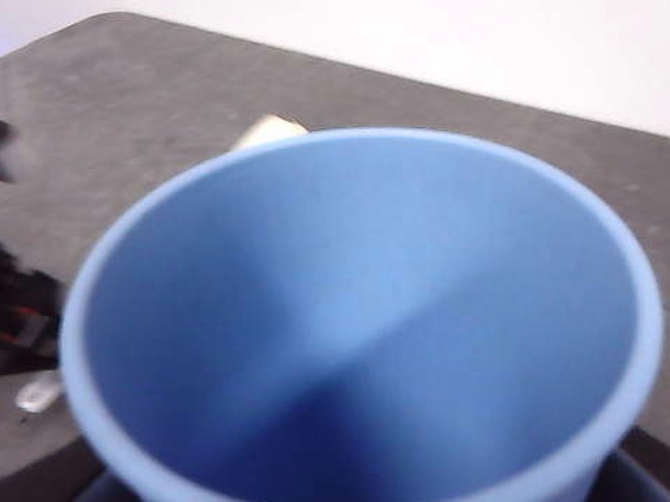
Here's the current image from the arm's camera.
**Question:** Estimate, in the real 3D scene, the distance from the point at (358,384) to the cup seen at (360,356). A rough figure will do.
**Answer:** 7 millimeters

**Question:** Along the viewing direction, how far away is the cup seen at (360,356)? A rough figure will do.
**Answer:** 141 millimeters

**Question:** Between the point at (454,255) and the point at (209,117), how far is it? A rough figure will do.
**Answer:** 697 millimeters

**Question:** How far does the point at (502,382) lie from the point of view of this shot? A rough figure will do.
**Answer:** 123 millimeters

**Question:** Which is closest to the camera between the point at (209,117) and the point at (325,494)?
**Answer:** the point at (325,494)

